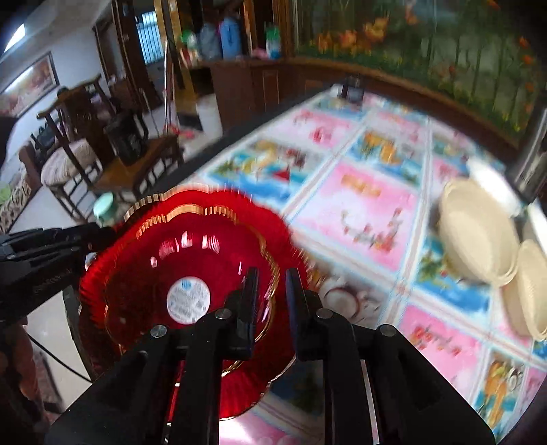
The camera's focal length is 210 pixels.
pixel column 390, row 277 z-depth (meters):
0.166
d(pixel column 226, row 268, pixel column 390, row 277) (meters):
0.145
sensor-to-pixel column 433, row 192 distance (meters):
0.223
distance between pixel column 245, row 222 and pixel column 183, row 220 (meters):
0.057
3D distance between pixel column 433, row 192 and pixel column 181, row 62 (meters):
2.086
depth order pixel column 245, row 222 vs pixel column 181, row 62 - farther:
pixel column 181, row 62
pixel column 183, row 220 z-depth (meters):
0.173
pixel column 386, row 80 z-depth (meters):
0.737
